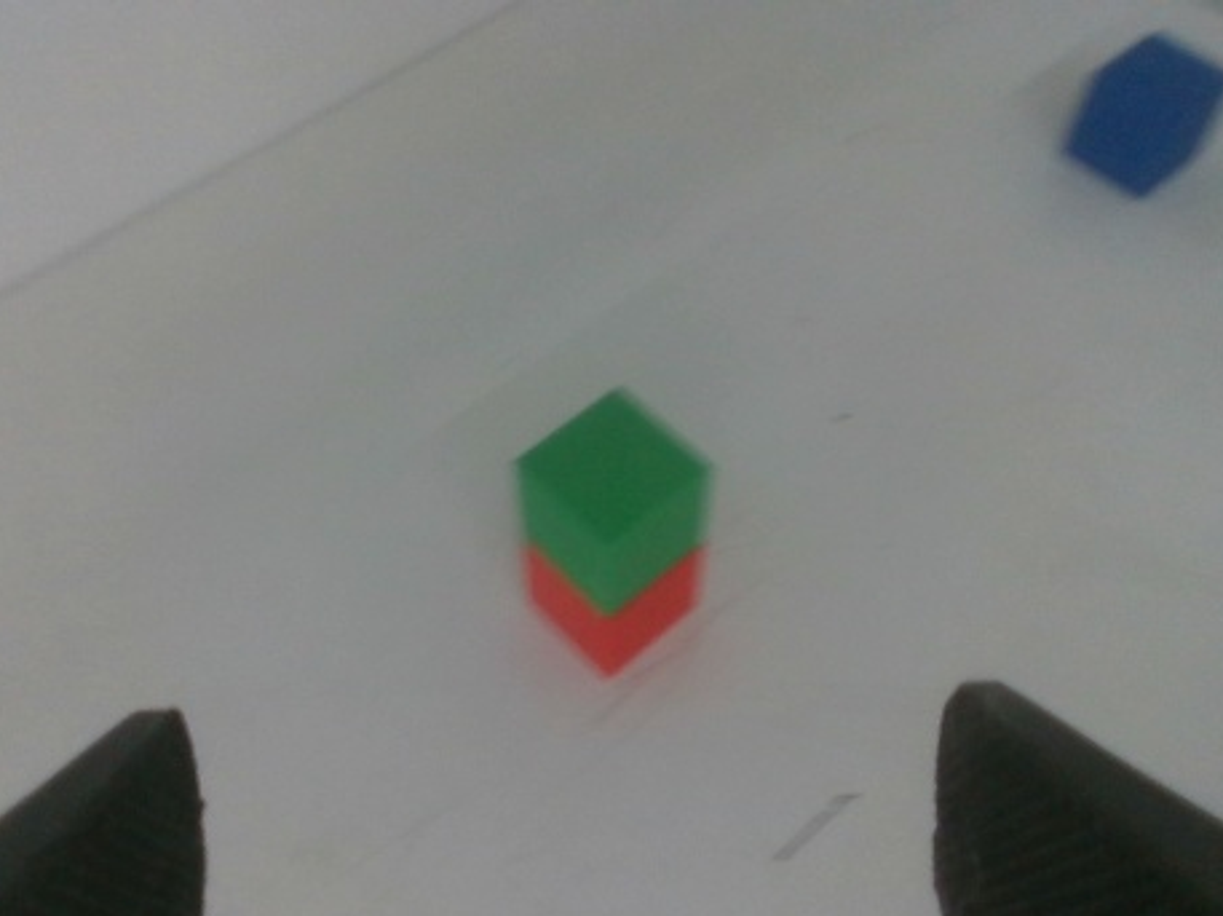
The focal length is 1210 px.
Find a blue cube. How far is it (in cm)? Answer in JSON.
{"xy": [1160, 89], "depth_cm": 58.4}
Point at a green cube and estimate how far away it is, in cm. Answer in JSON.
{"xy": [611, 478], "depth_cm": 42.2}
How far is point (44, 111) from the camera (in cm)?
58.7
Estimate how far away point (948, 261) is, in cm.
61.8
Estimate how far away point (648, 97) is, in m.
0.731
